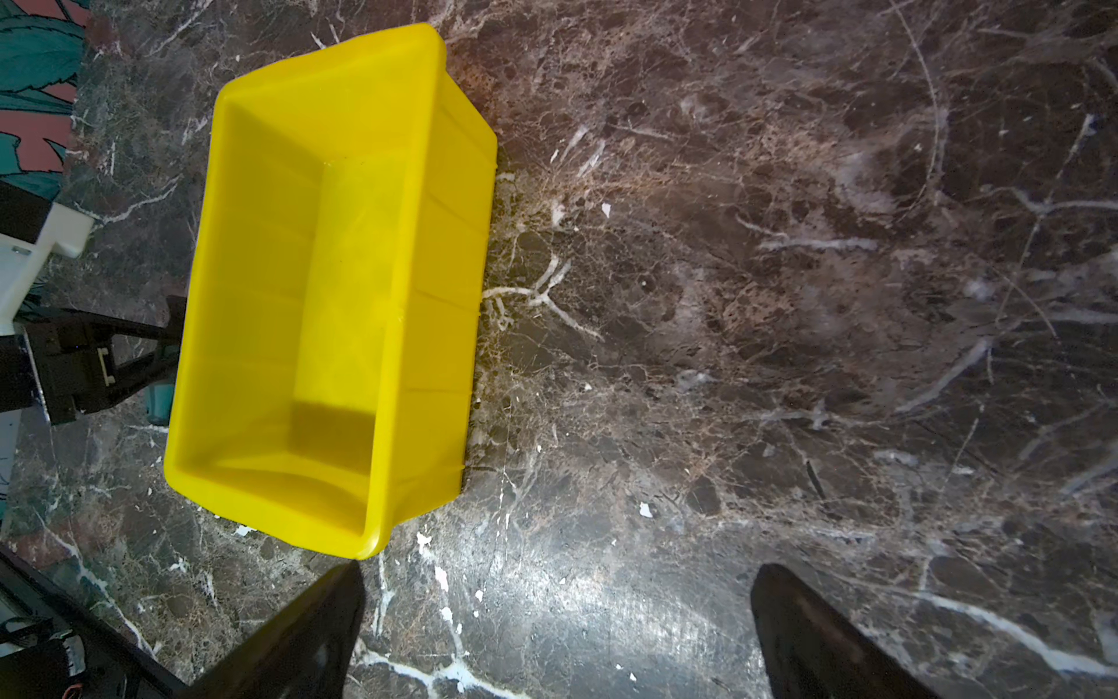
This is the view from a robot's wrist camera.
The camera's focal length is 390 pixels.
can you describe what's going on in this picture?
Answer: a plastic container sits on a dark brown marble-patterned surface with white veins, and the tips of the camera's own gripper show at the bottom edge. on the left, black and white mechanical parts reach in next to the container, and there's a patterned teal and pink material in the top left corner.
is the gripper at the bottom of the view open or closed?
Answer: it's open, with a wide gap between its two dark fingers.
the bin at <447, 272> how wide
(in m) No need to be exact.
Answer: 0.17
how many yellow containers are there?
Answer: just one
